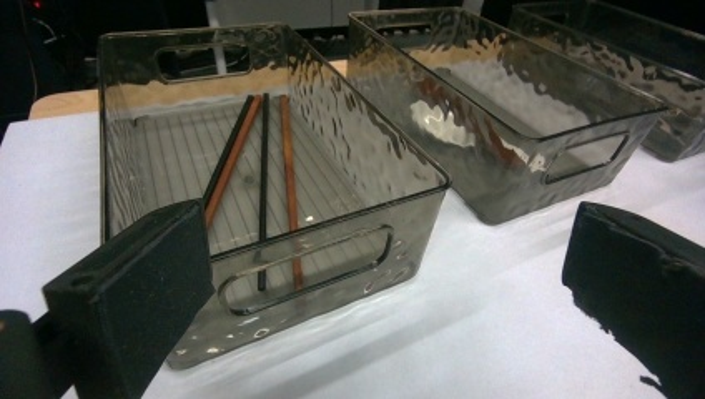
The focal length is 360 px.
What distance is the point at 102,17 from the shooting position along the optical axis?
156.2 cm

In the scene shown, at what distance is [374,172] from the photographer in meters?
0.25

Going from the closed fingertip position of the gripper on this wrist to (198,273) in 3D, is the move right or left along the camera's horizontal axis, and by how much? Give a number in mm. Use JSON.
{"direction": "left", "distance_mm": 44}

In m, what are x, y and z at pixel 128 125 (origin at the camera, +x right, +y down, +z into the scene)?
(-0.181, -0.061, 0.290)

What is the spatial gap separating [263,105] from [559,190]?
27.8 cm

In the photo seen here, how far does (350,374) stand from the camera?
0.598 ft

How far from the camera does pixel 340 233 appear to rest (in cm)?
16.0

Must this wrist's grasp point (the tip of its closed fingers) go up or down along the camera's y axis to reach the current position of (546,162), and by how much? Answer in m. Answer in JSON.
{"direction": "up", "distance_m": 0.033}

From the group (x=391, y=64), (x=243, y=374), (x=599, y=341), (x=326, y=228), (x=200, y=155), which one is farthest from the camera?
(x=391, y=64)

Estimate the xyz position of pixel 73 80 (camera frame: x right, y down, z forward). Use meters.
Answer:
(-1.071, -0.460, 1.375)

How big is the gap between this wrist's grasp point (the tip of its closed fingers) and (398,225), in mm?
67

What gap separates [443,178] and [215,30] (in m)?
0.26

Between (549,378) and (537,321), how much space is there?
0.03 metres

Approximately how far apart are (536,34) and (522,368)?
41.3 cm

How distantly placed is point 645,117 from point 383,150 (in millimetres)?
199

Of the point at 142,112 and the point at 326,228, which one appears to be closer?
the point at 326,228

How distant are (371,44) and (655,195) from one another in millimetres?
292

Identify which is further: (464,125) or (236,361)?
(464,125)

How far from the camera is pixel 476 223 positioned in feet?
0.89

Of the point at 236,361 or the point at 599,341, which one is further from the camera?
the point at 599,341

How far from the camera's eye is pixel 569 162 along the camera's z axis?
0.34 metres

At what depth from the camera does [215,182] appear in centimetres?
27.0

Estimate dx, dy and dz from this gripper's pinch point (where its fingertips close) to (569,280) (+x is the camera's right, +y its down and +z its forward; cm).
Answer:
(4.1, 1.1, -3.0)

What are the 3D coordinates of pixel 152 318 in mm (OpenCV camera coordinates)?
(-36, 21, 64)

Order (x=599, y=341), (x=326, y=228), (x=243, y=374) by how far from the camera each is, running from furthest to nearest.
(x=599, y=341) → (x=243, y=374) → (x=326, y=228)

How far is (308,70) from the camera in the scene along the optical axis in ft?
1.04

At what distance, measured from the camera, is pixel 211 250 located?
0.759 feet
